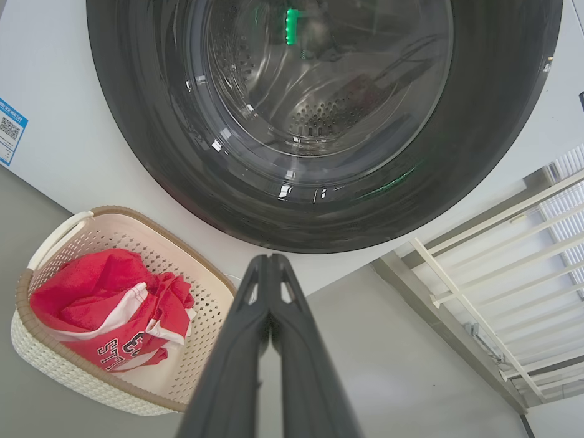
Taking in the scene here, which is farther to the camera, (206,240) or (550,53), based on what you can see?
(206,240)

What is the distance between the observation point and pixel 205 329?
551 millimetres

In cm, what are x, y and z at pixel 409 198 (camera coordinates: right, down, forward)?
(16.7, -2.9, 43.8)

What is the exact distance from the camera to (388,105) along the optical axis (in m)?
0.423

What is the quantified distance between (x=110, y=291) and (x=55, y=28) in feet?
1.134

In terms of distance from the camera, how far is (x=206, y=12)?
357mm

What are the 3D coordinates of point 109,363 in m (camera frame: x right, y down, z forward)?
(-0.238, 0.189, 0.374)

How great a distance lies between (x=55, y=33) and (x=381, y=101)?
41.9cm

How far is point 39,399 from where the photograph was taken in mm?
364

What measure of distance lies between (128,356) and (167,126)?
31.4 centimetres

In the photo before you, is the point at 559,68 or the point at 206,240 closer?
the point at 559,68

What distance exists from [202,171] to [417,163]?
307 millimetres

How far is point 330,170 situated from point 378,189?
0.077m

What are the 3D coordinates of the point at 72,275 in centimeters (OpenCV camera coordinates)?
(-30.5, 7.8, 40.1)

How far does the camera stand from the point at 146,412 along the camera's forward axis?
38.8 centimetres

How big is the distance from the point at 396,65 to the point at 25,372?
632 mm

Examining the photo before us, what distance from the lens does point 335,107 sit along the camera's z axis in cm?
44.5

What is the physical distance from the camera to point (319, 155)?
0.475 m

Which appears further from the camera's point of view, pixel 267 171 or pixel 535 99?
pixel 267 171

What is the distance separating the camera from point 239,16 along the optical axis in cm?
37.4

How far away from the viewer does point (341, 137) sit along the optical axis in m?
0.460
